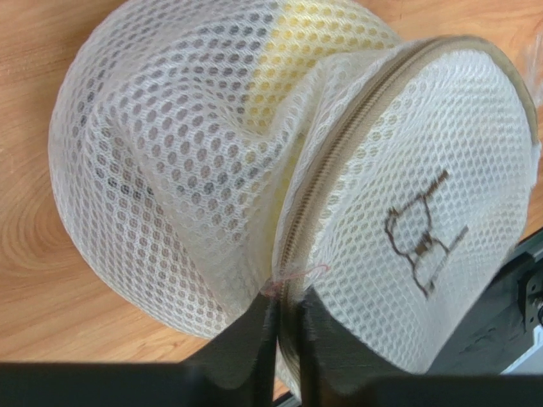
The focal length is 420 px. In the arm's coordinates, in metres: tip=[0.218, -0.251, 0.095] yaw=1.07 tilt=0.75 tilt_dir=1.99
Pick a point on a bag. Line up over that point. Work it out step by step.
Bag: pixel (292, 152)
Where the gripper would land: (209, 227)
Gap right in the image ~ -0.003 m
Gap up in the image ~ 0.049 m
Image right, in the arm's axes = (cos(yaw), sin(yaw)) = (cos(1.07), sin(1.07)) = (0.480, 0.877)
Image up, in the arm's axes = (-sin(yaw), cos(yaw)) = (-0.877, 0.480)
Move = gap right * image right + gap up * image up = -0.003 * (0.480, 0.877) + 0.049 * (-0.877, 0.480) = (-0.044, 0.021) m
New position = tip + move = (0.218, -0.251) + (-0.044, 0.021) = (0.174, -0.230) m
Length of the move = sqrt((-0.044)**2 + 0.021**2) = 0.049 m
Lined up already (within 0.02 m)? 0.049 >= 0.02, so no
